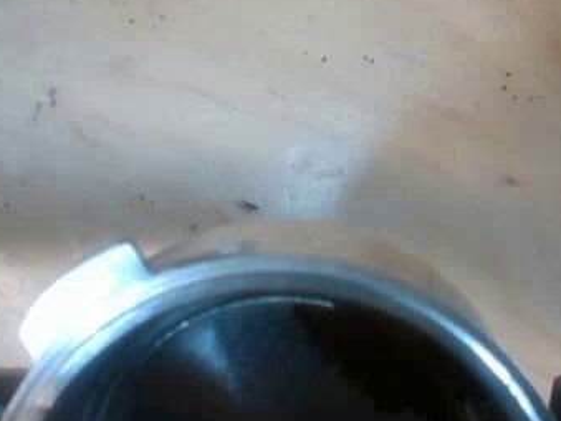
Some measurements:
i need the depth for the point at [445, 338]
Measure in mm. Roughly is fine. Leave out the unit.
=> 97
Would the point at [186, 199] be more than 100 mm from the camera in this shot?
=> Yes.
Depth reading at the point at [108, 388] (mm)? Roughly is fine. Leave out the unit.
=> 111
